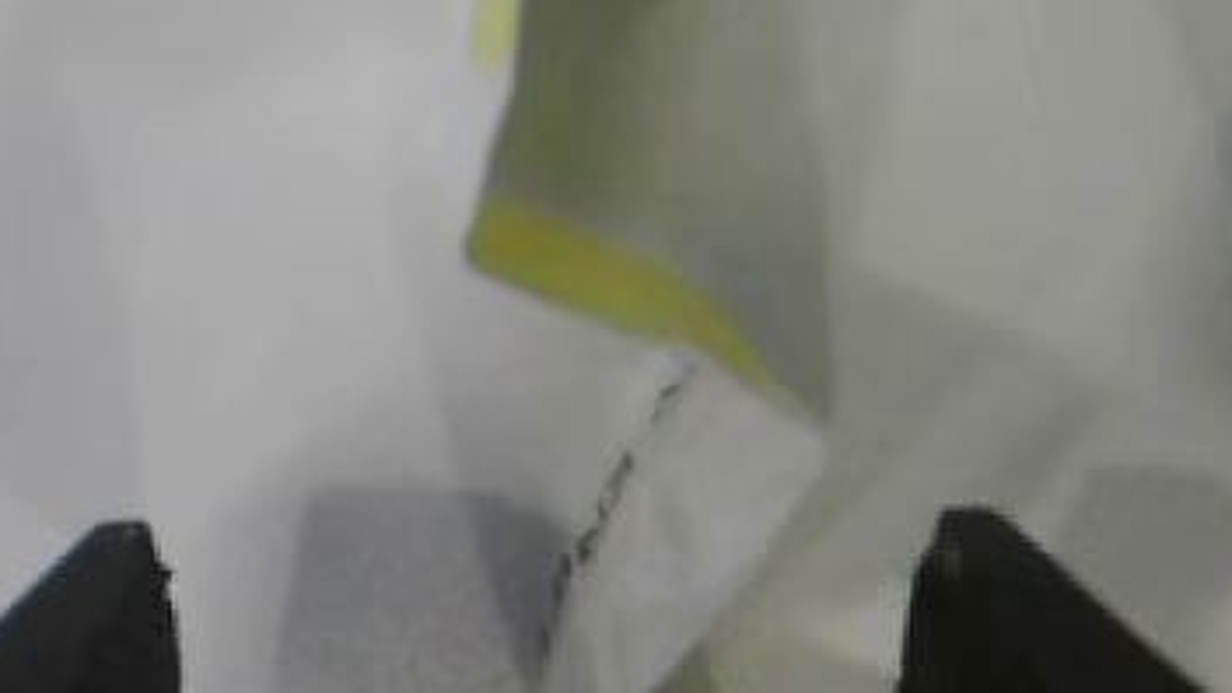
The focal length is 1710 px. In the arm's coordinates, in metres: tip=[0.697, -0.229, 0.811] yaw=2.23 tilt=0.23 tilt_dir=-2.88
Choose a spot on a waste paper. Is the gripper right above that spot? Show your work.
Waste paper: pixel (652, 488)
Going straight down, the gripper lands at: (512, 486)
Gap right in the image ≈ 0.011 m
Gap up in the image ≈ -0.001 m
Image right, in the arm's axes = (cos(yaw), sin(yaw)) = (cos(2.23), sin(2.23)) = (-0.612, 0.790)
Image up, in the arm's axes = (-sin(yaw), cos(yaw)) = (-0.790, -0.612)
Move = gap right × image right + gap up × image up = 0.011 × (-0.612, 0.790) + (-0.001) × (-0.790, -0.612) = (-0.006, 0.009) m
Target = tip + move = (0.697, -0.229) + (-0.006, 0.009) = (0.691, -0.220) m
Length of the move = √((-0.006)² + 0.009²) = 0.011 m
Lined up (within 0.02 m)? 0.011 < 0.02, so yes
